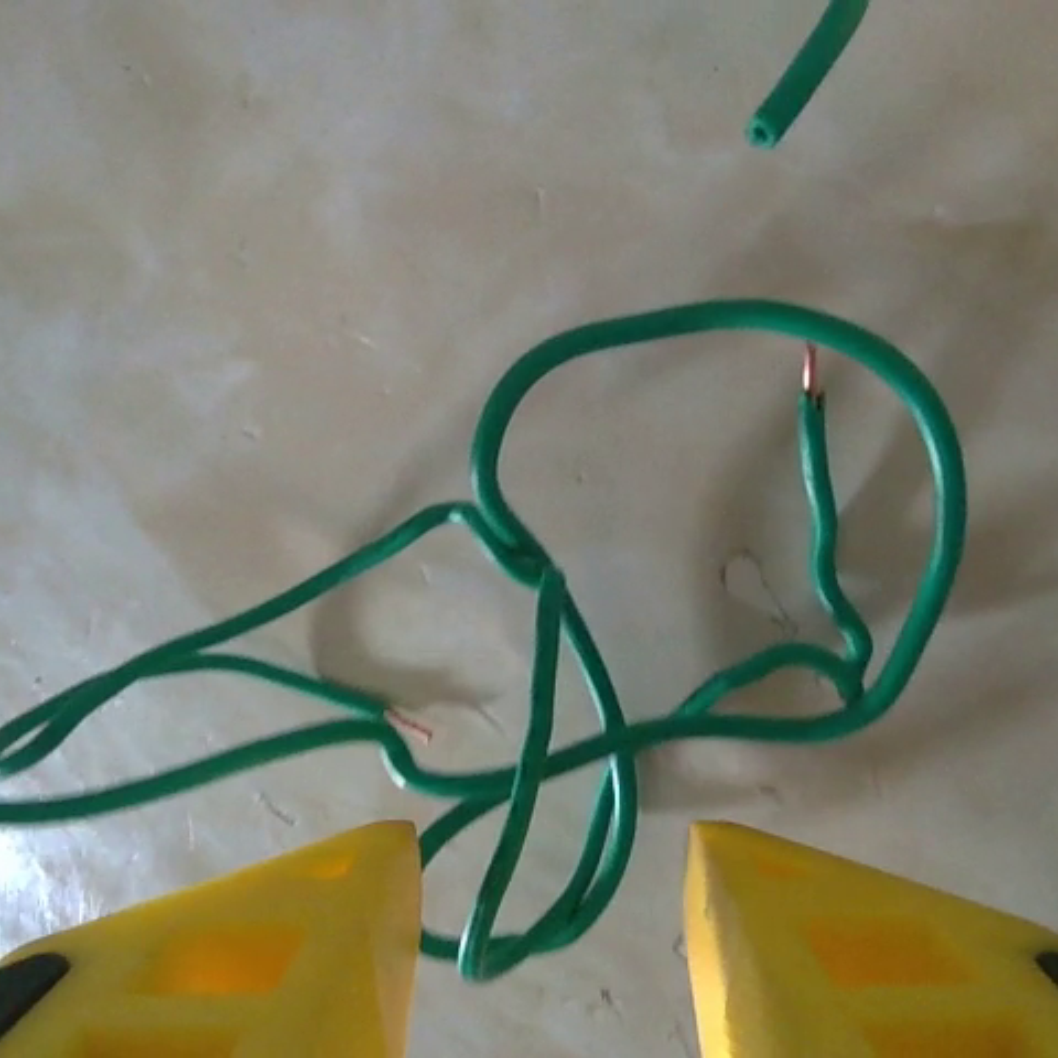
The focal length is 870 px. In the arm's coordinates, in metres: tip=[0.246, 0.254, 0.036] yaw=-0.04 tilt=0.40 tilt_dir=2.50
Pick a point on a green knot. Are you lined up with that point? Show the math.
Green knot: pixel (549, 578)
Where the gripper would land: (612, 764)
Error right in the image ≈ -0.009 m
Error up in the image ≈ 0.025 m
Image right, in the arm's axes = (cos(yaw), sin(yaw)) = (cos(-0.04), sin(-0.04)) = (0.999, -0.040)
Image up, in the arm's axes = (-sin(yaw), cos(yaw)) = (0.040, 0.999)
Move = error right × image right + error up × image up = -0.009 × (0.999, -0.040) + 0.025 × (0.040, 0.999) = (-0.008, 0.025) m
Target = tip + move = (0.246, 0.254) + (-0.008, 0.025) = (0.238, 0.279) m
Length of the move = √((-0.008)² + 0.025²) = 0.026 m
Lined up (within 0.02 m)? 0.026 ≥ 0.02, so no
